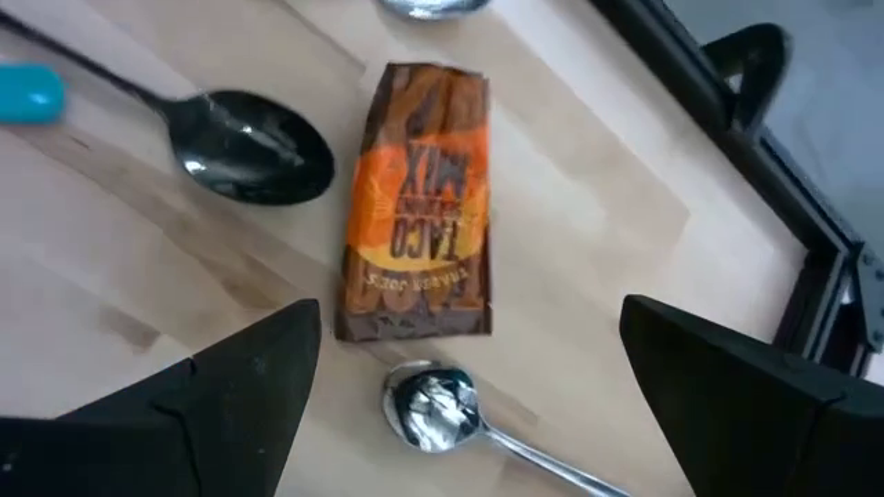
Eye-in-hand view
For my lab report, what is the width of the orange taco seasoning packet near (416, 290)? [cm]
6.3
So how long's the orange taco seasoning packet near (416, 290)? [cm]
12.2
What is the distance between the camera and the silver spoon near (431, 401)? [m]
0.205
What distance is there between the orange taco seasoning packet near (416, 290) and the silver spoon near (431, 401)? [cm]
5.1
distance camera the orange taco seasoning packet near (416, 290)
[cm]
21.2
